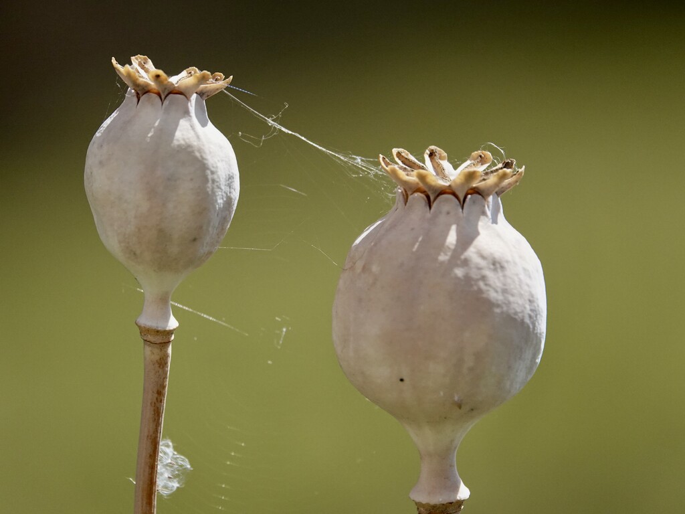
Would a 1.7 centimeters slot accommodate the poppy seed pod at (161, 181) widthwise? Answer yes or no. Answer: No.
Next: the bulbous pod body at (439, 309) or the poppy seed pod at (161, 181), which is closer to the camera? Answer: bulbous pod body
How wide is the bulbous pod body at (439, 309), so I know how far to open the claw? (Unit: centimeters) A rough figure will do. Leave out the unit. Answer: 4
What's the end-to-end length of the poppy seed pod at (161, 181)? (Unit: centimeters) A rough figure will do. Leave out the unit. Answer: 5
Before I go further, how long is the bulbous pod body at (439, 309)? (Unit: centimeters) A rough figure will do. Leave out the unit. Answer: 6
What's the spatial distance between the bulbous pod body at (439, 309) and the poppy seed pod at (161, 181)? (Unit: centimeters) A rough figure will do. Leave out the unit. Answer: 8
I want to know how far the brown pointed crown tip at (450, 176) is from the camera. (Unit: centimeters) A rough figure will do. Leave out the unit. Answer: 24
